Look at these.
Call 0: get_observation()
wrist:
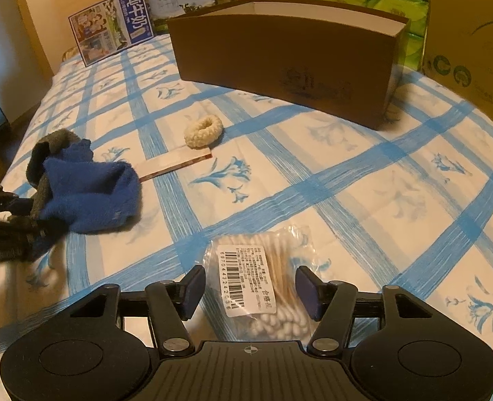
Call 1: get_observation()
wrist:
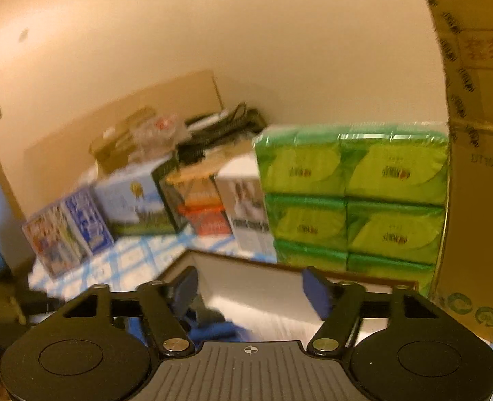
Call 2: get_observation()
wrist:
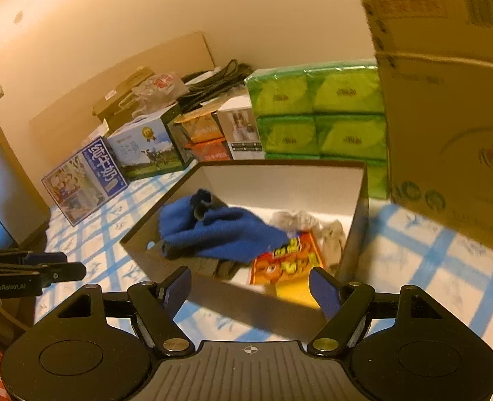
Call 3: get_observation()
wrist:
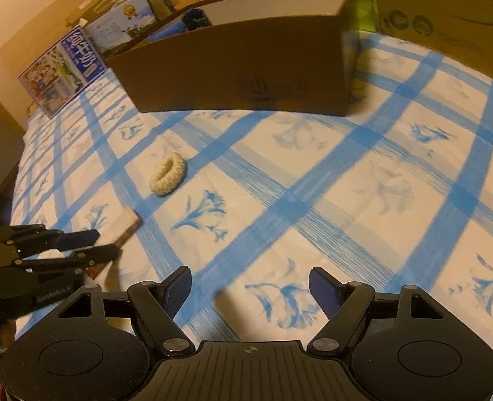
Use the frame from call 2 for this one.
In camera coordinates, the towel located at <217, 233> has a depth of 40.3cm.
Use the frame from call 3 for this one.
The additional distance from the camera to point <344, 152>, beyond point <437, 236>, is 7.1cm.
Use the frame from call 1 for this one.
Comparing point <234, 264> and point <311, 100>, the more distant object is point <311, 100>.
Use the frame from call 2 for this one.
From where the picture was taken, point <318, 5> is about 78.2cm away.
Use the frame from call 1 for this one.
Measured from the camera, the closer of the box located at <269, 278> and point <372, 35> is the box located at <269, 278>.
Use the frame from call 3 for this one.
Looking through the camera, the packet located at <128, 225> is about 24.6cm away.
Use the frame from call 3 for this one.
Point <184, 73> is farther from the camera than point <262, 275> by 10.4cm.
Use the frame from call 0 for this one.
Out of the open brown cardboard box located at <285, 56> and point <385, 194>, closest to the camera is point <385, 194>.
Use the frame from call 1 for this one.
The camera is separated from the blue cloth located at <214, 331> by 29.1cm.
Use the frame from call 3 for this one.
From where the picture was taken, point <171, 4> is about 57.1cm away.
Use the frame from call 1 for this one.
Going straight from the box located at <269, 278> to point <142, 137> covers 101.4cm.
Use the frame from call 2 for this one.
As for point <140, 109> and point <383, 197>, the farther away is point <140, 109>.
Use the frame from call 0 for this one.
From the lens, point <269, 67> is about 29.3cm away.
